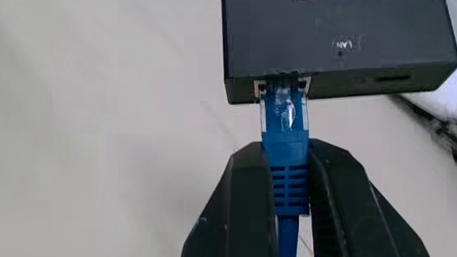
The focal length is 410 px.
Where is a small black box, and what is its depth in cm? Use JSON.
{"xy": [337, 3], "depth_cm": 10.0}
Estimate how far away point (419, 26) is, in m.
0.097
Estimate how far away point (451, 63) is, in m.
0.095
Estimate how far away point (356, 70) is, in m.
0.095
